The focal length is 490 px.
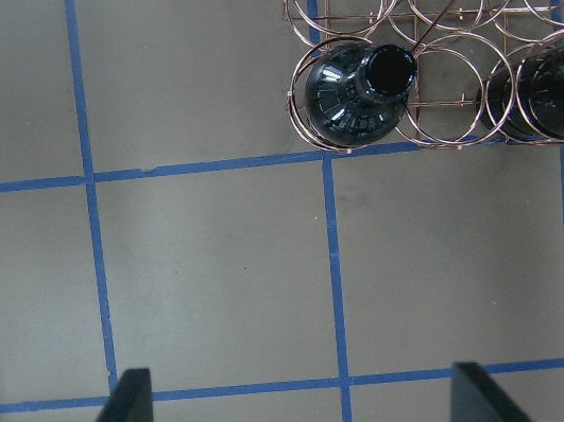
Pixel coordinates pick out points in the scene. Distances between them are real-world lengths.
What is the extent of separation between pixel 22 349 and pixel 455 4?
1.863 feet

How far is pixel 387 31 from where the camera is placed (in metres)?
0.479

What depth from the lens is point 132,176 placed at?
0.497 meters

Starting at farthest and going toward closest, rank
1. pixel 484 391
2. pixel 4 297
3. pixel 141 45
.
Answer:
pixel 4 297, pixel 141 45, pixel 484 391

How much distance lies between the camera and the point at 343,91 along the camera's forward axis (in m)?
0.306

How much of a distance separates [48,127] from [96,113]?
0.170 ft

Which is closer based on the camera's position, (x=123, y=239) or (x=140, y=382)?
(x=140, y=382)

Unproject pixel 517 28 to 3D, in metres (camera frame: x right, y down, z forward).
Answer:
(0.231, -0.180, 0.481)

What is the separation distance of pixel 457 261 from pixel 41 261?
42.9cm

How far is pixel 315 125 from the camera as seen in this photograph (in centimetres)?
34.2

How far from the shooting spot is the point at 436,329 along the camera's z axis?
20.36 inches

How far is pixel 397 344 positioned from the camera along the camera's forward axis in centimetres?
51.9

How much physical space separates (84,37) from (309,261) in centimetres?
32.1

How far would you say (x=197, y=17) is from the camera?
47.8 centimetres

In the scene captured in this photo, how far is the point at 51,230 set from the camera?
50.4 centimetres

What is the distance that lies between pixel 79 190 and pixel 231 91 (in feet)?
0.612

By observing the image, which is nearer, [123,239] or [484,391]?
[484,391]

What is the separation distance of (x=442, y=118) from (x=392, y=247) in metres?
0.139

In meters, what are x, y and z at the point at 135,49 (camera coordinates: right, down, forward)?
(-0.147, -0.162, 0.481)

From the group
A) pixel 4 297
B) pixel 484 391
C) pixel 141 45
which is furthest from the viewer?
pixel 4 297

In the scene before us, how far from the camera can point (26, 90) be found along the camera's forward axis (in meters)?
0.486

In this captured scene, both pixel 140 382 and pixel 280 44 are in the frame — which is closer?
pixel 140 382

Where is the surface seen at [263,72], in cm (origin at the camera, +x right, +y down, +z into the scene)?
(-1.8, -13.8, 48.4)
